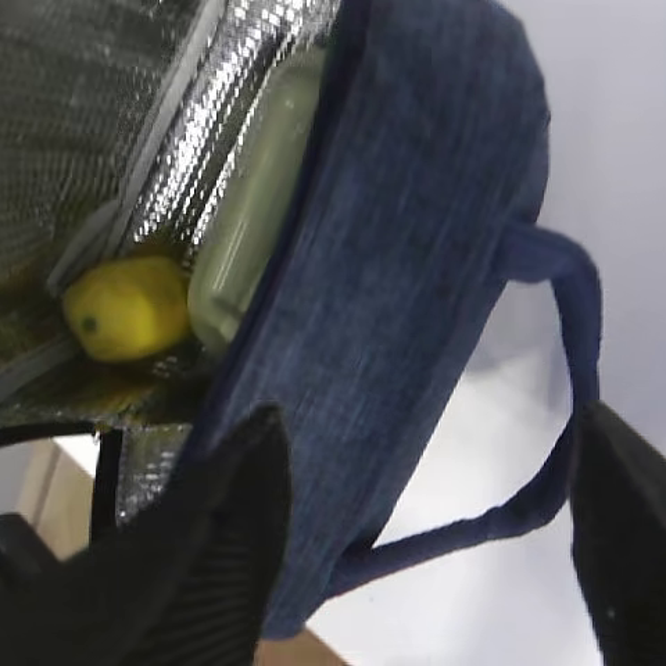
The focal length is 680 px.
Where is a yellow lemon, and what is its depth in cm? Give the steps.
Position in the image: (121, 307)
Edges: (117, 260), (141, 358)
Size in the image = √((141 - 117)² + (358 - 260)²) = 101 px
Real size ≈ 4.4 cm
Depth = focal length × real size / size in the image = 680 × 4.4 / 101 = 29.6 cm
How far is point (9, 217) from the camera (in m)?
0.27
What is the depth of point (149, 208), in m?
0.32
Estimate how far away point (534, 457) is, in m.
0.29
